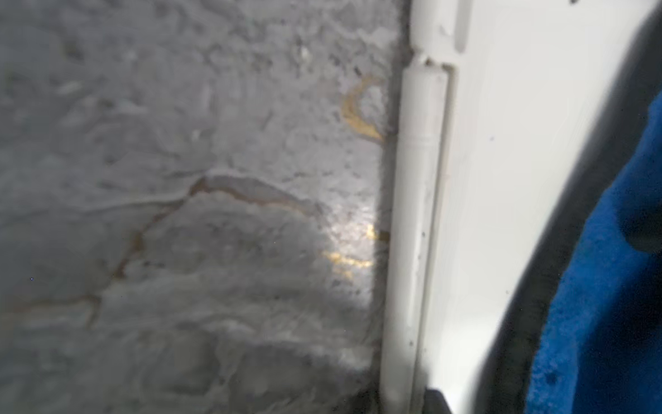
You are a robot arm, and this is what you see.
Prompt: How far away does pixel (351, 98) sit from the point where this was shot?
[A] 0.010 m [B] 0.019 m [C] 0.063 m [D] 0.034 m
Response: [C] 0.063 m

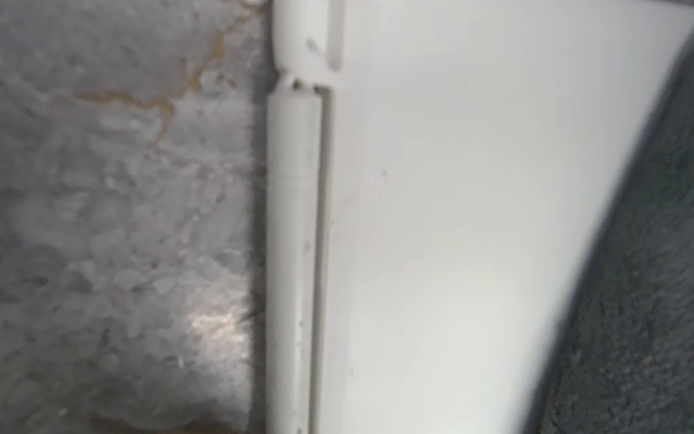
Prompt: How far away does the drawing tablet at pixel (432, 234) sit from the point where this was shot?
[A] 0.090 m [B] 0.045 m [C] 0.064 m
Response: [A] 0.090 m

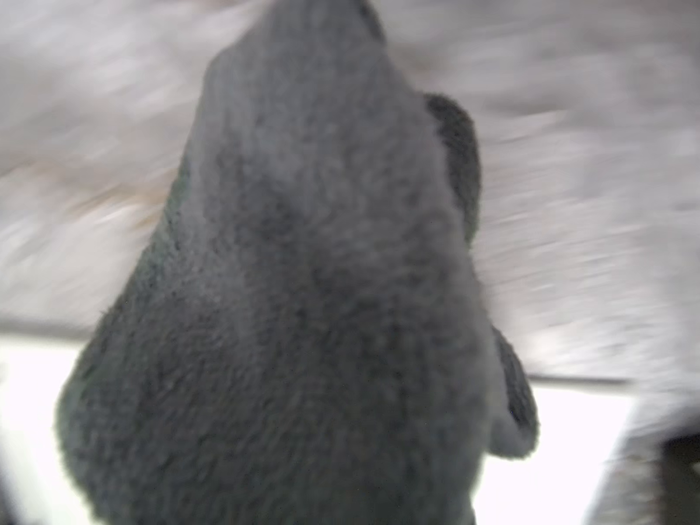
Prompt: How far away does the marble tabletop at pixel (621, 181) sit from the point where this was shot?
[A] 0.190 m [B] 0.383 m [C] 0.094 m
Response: [C] 0.094 m

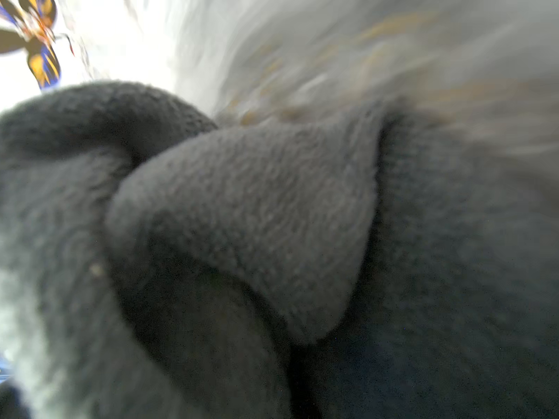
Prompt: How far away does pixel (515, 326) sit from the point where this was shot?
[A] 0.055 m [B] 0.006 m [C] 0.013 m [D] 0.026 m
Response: [A] 0.055 m

